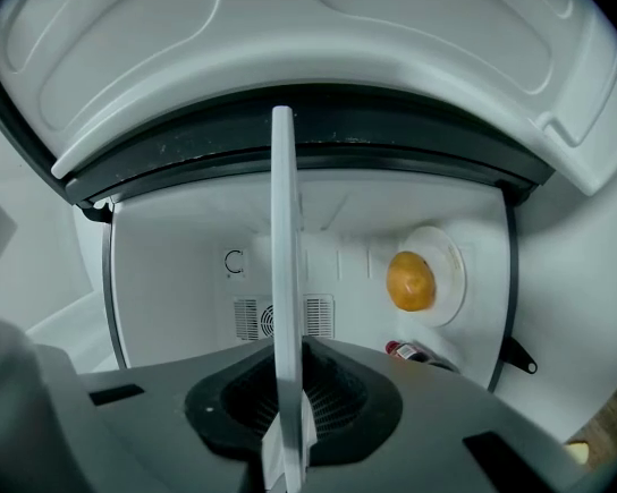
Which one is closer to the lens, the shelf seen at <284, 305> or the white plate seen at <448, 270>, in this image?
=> the shelf
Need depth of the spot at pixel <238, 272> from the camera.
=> 32.5 centimetres
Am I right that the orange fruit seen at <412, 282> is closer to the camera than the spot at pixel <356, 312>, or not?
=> yep
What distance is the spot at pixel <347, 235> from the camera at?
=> 33.2 centimetres
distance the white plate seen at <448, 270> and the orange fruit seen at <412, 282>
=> 5.4 centimetres
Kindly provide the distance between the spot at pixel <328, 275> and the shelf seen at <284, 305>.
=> 26.5 centimetres
